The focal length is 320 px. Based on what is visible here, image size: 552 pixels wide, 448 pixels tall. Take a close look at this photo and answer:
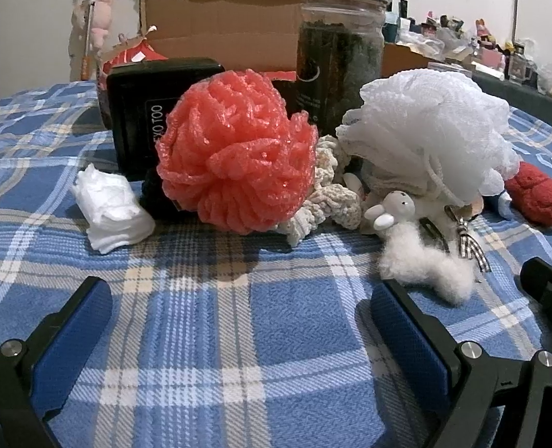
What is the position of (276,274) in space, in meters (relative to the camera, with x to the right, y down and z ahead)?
(0.000, 0.020, 0.124)

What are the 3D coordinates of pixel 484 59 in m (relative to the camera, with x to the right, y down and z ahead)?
(1.061, -0.755, 1.140)

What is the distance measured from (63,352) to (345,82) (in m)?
0.189

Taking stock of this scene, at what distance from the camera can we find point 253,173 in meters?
0.098

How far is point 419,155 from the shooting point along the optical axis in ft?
0.424

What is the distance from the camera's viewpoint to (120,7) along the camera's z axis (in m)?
0.967

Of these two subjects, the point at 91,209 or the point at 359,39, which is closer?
the point at 91,209

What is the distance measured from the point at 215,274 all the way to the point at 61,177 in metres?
0.131

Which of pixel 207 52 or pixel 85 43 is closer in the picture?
pixel 207 52

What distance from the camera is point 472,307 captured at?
11.3 cm

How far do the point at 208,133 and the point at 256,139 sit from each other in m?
0.017

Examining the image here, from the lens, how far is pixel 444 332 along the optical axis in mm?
77

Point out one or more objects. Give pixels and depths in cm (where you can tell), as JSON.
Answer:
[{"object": "black case", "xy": [140, 106], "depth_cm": 15.3}, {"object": "red knitted plush", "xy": [536, 195]}, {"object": "coral mesh pouf", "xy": [237, 152]}, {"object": "blue plaid cloth", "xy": [191, 315], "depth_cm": 10.4}, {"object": "white mesh pouf", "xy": [432, 132]}, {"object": "fluffy white lamb toy", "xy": [421, 254], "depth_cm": 12.1}]

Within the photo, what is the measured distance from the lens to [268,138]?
0.102m

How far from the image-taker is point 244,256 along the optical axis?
131mm

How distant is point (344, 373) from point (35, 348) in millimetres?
90

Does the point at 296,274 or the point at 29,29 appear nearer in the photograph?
the point at 296,274

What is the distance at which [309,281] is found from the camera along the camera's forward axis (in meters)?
0.123
